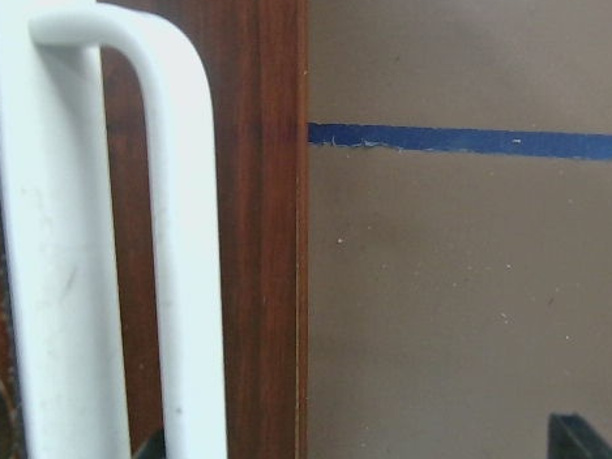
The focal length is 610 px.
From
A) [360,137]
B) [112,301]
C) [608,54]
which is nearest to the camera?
[112,301]

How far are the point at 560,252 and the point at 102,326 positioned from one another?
17.8 cm

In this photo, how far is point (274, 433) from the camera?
26.5 cm

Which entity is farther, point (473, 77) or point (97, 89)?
point (473, 77)

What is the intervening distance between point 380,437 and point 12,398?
193 mm

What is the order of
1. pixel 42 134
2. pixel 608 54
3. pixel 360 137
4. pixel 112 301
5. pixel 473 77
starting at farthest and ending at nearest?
pixel 360 137 > pixel 473 77 > pixel 608 54 > pixel 112 301 > pixel 42 134

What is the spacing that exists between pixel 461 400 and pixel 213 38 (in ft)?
0.60

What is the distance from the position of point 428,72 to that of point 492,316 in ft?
0.35

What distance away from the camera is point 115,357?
5.97 inches

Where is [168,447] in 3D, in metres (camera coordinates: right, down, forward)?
(-0.027, 0.043, 0.120)

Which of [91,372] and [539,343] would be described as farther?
[539,343]

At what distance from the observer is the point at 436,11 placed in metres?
0.24

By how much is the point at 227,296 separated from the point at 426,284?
0.305ft

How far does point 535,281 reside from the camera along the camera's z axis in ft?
0.81

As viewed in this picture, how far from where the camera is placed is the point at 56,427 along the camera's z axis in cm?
13.7

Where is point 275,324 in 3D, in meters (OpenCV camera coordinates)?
(-0.013, 0.040, 0.258)

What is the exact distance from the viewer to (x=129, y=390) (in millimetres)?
163

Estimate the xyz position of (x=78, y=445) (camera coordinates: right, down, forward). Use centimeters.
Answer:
(-5.2, 5.0, 14.2)

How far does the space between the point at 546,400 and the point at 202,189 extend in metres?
0.20

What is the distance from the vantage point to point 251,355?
23.8 cm

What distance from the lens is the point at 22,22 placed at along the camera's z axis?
12.2 cm

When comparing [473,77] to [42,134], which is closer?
[42,134]

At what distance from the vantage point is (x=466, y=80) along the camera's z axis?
0.24 m
